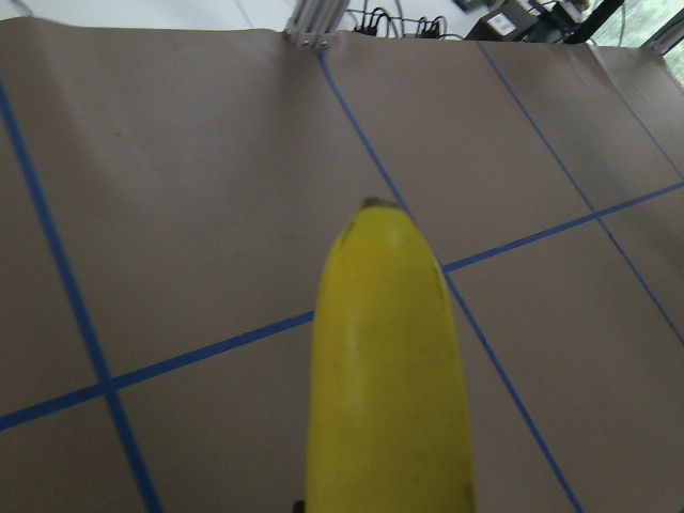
- Which sits in front relative to the camera, the spot at pixel (9, 279) or the spot at pixel (657, 171)?
= spot at pixel (9, 279)
- Tell me how far into the scene the spot at pixel (179, 107) sits, measured from the camera. (Unit: m) Number only.
= 0.552
- Which sits in front relative to the camera, the spot at pixel (92, 375) or the spot at pixel (254, 154)?
= spot at pixel (92, 375)
